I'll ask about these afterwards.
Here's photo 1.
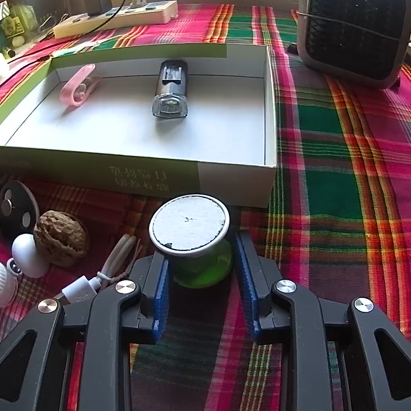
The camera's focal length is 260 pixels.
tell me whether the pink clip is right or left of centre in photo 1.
Left.
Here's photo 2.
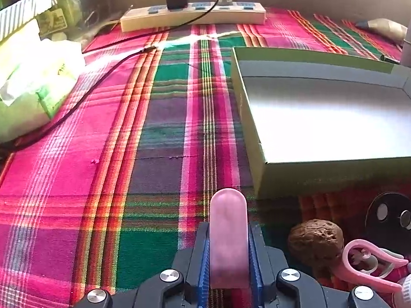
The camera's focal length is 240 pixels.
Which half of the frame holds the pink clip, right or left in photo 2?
Right.
